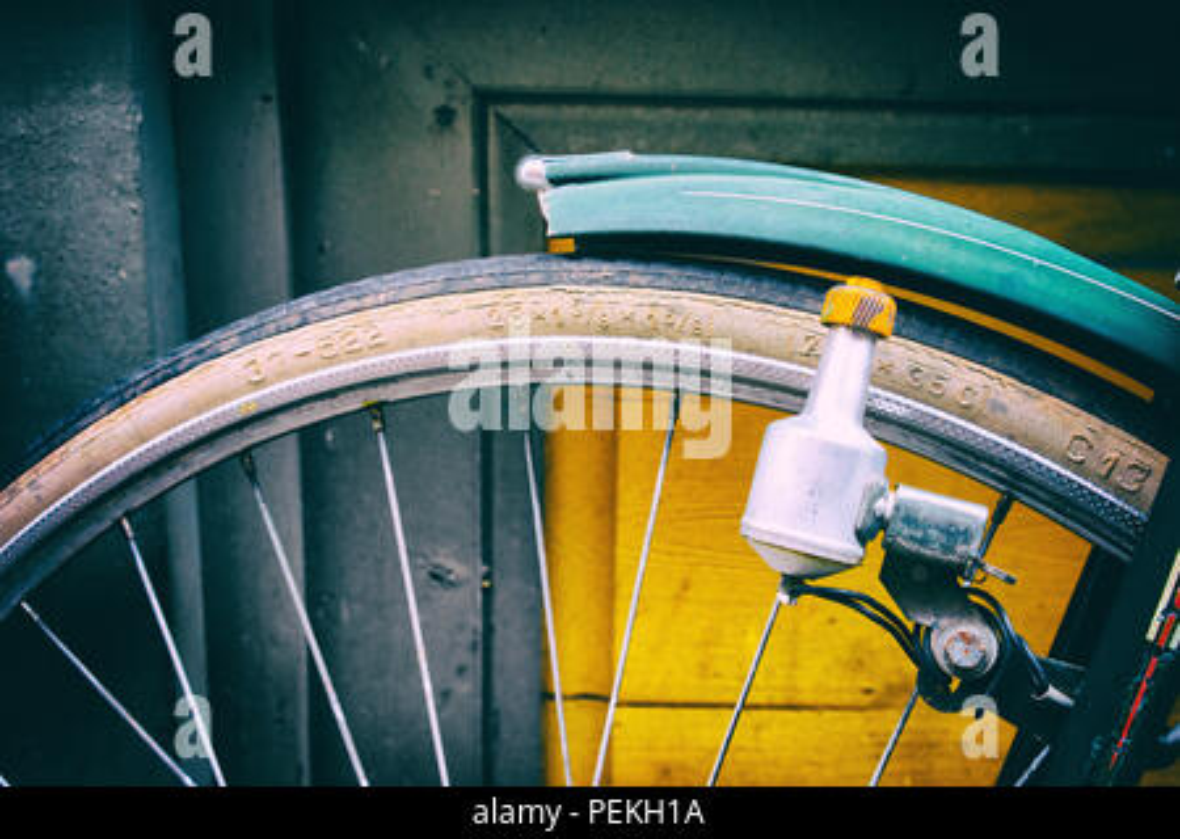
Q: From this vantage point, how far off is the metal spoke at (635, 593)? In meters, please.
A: 0.425 m
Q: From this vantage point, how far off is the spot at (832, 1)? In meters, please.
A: 0.577 m
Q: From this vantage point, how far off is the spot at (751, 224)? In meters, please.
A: 0.369 m
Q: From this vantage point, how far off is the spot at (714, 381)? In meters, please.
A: 0.377 m
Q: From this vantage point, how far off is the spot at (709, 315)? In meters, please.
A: 0.375 m
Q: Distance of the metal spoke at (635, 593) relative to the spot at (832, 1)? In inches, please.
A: 15.2 in
